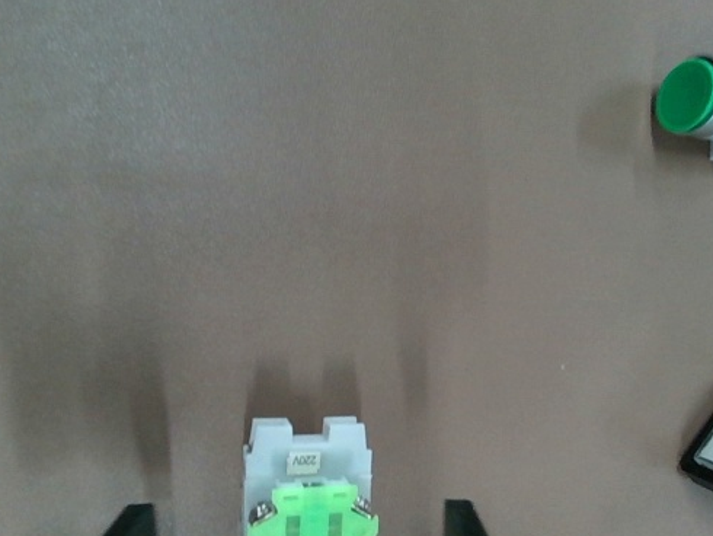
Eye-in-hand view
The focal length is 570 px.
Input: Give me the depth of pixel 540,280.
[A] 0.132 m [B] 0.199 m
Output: B
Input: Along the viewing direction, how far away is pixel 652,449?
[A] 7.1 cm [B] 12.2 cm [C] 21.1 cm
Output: C
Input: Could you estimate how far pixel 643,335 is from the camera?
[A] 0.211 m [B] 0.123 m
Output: A
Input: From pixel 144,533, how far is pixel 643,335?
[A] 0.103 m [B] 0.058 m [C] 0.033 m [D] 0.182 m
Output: D
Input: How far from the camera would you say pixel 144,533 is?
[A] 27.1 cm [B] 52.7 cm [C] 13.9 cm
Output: C
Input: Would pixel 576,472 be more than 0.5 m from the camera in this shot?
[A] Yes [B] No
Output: B
